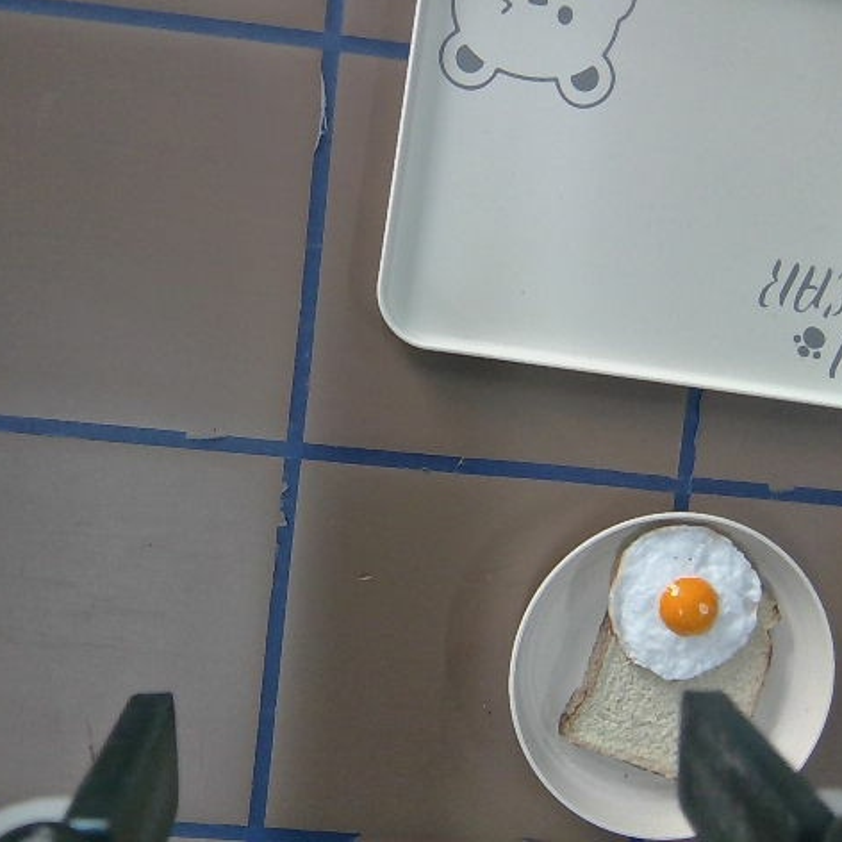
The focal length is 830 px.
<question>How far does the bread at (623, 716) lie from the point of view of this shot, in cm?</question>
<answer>49.7 centimeters</answer>
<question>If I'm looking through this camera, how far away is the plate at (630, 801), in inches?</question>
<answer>20.1 inches</answer>
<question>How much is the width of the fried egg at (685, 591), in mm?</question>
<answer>89 millimeters</answer>
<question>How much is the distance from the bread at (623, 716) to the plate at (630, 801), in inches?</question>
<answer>2.3 inches</answer>
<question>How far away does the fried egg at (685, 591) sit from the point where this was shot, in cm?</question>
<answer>47.9 centimeters</answer>
